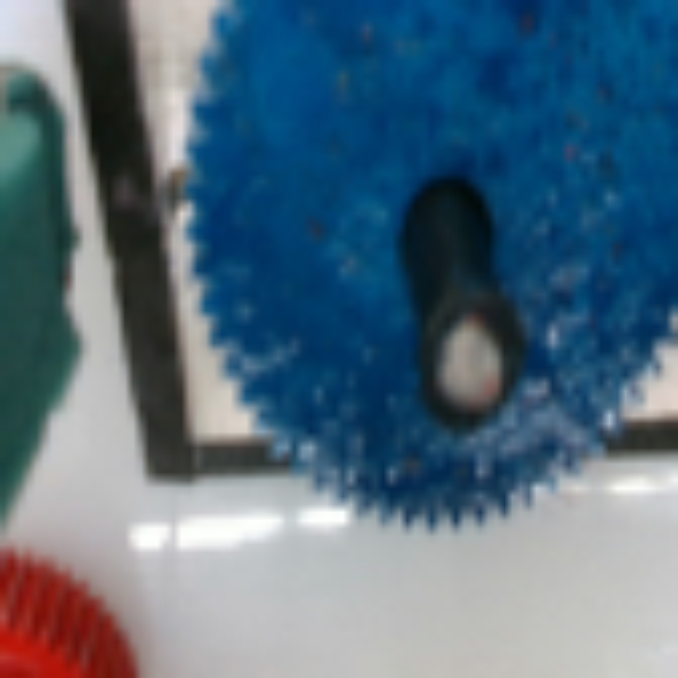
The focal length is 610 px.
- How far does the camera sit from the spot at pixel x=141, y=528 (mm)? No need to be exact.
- Around 378mm
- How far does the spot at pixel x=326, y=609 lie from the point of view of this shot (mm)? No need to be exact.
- Around 381mm
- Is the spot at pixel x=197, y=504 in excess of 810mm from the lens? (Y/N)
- N
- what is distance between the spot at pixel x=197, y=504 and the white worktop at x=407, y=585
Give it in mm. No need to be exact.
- Around 146mm
